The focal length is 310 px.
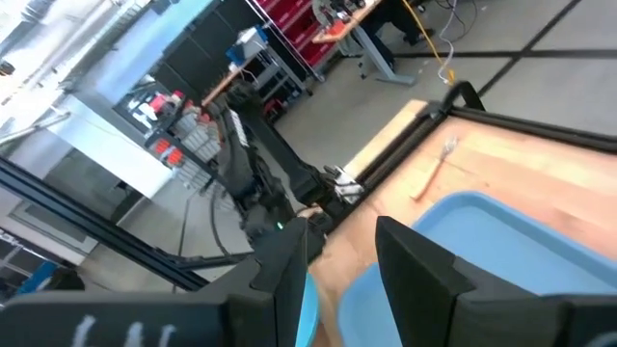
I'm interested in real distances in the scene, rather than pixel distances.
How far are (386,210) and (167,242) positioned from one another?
4102mm

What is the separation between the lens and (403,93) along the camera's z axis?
109.94 inches

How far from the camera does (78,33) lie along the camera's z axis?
3.664 m

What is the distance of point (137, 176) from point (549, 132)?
215.12 inches

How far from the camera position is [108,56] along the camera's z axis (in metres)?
4.145

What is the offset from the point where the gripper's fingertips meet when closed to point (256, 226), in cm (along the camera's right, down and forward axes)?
(-9.1, 5.9, 36.5)

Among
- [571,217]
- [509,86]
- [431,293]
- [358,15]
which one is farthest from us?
[358,15]

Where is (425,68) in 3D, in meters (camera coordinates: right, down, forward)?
(1.043, -0.958, 2.804)

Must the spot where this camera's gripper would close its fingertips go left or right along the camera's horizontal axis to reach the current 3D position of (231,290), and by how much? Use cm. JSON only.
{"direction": "left", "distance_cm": 2.5}

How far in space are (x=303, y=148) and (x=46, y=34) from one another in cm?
309.9

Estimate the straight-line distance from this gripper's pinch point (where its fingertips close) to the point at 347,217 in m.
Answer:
0.684

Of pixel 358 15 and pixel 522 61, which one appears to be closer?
pixel 522 61

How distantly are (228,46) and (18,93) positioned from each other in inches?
99.97

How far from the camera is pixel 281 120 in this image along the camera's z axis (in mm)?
4763

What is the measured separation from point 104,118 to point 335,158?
361.9cm

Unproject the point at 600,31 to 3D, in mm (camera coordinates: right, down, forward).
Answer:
(1643, -815, 1761)

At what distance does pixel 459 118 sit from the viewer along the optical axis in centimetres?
74.4

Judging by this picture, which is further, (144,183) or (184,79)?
(144,183)

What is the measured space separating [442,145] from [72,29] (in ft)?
14.728

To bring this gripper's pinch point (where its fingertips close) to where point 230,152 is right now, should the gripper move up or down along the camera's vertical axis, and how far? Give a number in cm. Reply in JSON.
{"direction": "up", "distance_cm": 5.8}

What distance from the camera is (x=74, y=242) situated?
431.3cm

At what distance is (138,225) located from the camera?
210.41 inches

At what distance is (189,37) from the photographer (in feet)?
13.613

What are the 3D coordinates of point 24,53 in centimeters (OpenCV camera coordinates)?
(-309.1, -131.8, 336.0)

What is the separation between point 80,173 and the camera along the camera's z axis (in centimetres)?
473.8

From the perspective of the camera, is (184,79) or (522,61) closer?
(522,61)

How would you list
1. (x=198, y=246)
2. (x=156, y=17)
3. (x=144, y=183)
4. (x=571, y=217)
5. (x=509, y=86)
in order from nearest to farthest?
(x=571, y=217), (x=509, y=86), (x=198, y=246), (x=156, y=17), (x=144, y=183)
